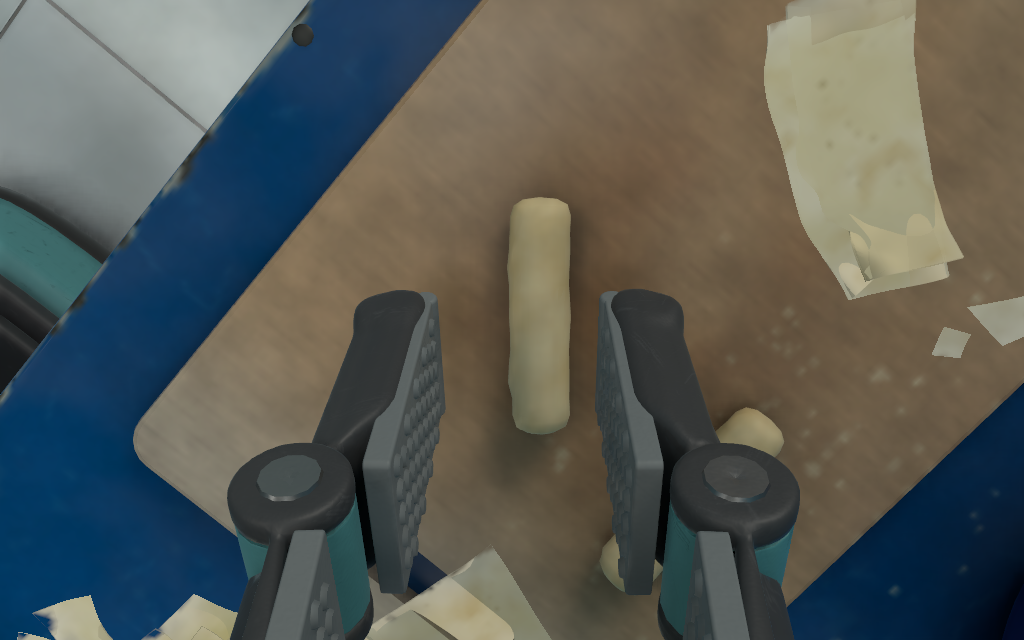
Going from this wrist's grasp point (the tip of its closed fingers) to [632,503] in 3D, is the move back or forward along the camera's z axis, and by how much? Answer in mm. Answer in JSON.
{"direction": "back", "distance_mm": 28}

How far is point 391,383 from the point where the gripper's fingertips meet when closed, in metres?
0.03

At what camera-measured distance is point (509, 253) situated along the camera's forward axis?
18.2 cm

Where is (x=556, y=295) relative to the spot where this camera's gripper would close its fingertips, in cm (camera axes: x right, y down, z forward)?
(0.8, -1.8, 4.4)

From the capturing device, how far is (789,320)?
19.0 centimetres

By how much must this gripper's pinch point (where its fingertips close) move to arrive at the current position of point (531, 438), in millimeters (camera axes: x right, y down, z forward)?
(4, 14, 61)

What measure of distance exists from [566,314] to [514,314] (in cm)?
1.1

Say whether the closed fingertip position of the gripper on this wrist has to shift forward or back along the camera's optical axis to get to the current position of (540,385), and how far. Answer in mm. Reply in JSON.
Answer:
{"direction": "forward", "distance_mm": 47}

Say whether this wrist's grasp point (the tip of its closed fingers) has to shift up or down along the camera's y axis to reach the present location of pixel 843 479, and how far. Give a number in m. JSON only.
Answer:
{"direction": "down", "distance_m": 0.024}

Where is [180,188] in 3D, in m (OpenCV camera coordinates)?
(-0.076, -0.030, 0.196)

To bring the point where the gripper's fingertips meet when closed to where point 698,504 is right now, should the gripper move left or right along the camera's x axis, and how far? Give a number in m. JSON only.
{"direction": "right", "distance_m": 0.020}

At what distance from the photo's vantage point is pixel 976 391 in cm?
19.2

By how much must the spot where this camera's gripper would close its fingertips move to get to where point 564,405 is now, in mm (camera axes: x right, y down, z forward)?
(11, 6, 50)

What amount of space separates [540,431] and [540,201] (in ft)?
0.16

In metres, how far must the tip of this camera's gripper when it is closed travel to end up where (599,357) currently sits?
0.02

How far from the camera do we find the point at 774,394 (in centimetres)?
19.3

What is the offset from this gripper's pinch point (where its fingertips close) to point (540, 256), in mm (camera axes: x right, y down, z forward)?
(5, -26, 41)

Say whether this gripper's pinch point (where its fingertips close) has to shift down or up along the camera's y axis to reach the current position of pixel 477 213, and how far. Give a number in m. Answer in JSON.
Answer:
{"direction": "up", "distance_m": 0.036}

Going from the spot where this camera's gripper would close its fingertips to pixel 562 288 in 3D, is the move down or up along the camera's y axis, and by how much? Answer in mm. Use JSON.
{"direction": "up", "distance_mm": 20}
